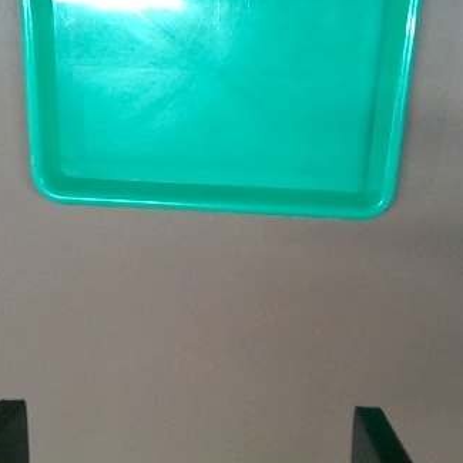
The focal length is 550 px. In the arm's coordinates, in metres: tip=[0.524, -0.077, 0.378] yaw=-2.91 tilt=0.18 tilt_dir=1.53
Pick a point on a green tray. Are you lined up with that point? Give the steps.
Green tray: at (218, 53)
Spot straight below the gripper: (232, 194)
Gap right in the picture ≈ -0.010 m
Gap up in the picture ≈ 0.128 m
Picture right, in the arm's axes = (cos(yaw), sin(yaw)) = (cos(-2.91), sin(-2.91)) = (-0.973, -0.230)
Picture up, in the arm's axes = (-sin(yaw), cos(yaw)) = (0.230, -0.973)
Move = gap right * picture right + gap up * picture up = -0.010 * (-0.973, -0.230) + 0.128 * (0.230, -0.973) = (0.039, -0.122) m
Target = tip + move = (0.524, -0.077) + (0.039, -0.122) = (0.563, -0.199) m
Length of the move = sqrt(0.039^2 + (-0.122)^2) = 0.128 m
Lined up (within 0.02 m)? 0.128 >= 0.02, so no
